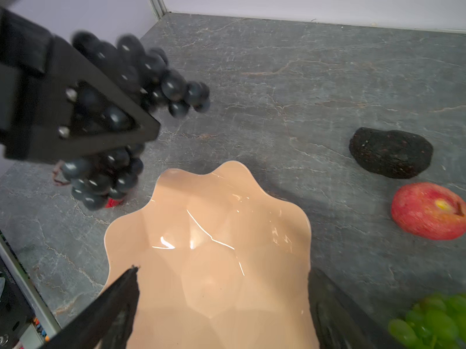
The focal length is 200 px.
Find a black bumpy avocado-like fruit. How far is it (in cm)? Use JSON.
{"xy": [390, 153], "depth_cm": 22.9}
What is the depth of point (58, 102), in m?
0.110
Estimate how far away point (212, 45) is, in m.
0.510
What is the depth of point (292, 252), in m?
0.208
